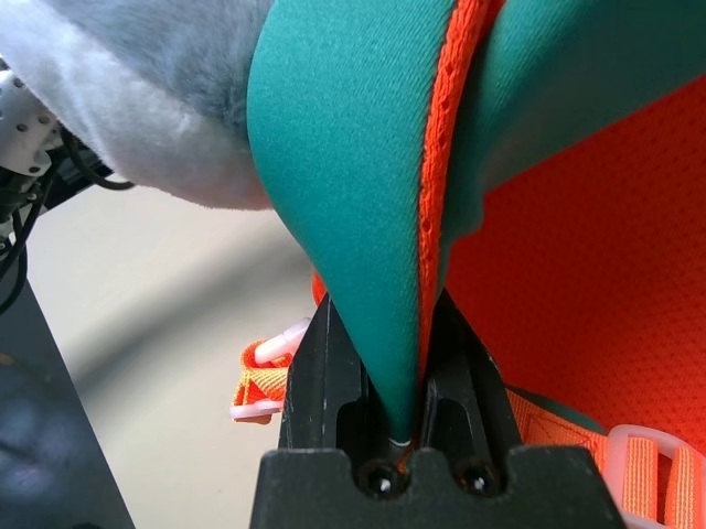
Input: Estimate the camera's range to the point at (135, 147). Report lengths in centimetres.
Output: Approx. 10 cm.
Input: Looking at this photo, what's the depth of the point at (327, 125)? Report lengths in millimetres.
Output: Approx. 73 mm.
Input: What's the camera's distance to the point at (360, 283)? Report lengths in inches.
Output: Approx. 3 in.
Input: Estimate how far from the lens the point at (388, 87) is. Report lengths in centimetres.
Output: Approx. 7 cm.
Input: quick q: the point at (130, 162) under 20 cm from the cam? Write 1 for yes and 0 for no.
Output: 1
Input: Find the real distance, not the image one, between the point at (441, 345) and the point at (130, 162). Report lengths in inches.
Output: Approx. 3 in.
